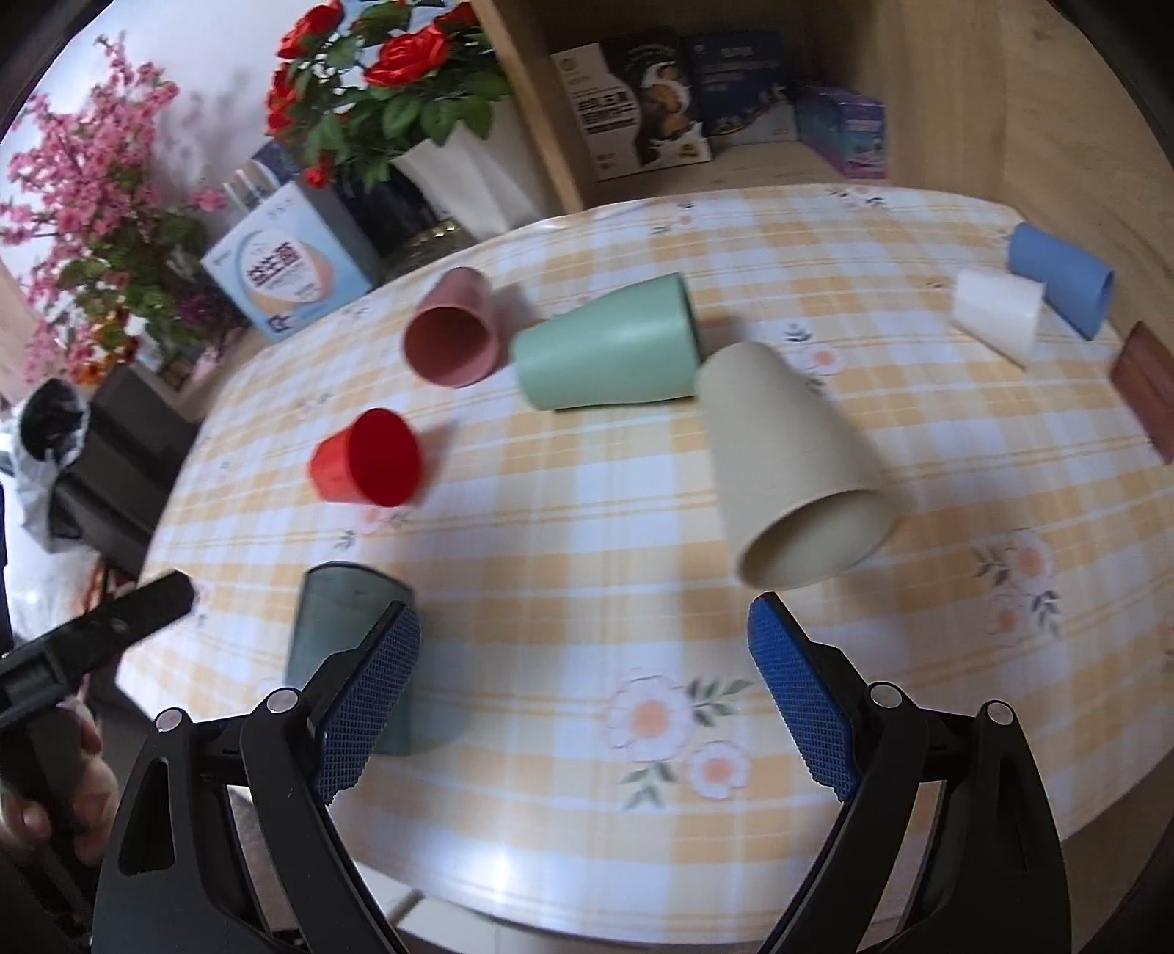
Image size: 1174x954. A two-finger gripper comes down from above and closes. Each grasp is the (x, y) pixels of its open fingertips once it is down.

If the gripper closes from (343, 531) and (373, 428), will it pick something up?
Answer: Yes

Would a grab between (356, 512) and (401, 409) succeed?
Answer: Yes

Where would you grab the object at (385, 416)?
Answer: [[354, 514], [401, 407]]

